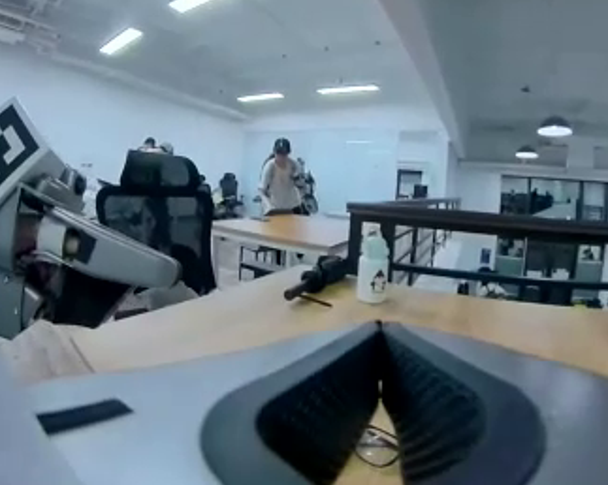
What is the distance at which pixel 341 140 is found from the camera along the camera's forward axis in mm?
5621

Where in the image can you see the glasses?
(375, 446)

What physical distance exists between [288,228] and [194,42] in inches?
181.95

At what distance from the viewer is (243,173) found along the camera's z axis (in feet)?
22.003

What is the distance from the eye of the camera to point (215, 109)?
20.468ft

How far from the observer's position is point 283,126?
623.6cm

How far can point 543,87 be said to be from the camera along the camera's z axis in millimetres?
3158

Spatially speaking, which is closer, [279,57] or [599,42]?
[599,42]

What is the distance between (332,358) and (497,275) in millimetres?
1075

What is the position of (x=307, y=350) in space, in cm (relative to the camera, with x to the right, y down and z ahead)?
(0.0, 3.6, 9.6)

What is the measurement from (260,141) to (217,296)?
6230mm

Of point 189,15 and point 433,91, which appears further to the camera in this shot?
point 189,15

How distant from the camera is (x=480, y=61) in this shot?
10.047ft

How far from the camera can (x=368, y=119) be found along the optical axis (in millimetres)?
5371

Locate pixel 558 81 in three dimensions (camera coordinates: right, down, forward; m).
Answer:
(4.036, -2.504, 2.844)

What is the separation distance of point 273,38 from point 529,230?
16.092ft

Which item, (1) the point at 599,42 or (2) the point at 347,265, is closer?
(2) the point at 347,265

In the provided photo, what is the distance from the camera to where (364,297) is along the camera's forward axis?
80.2 cm
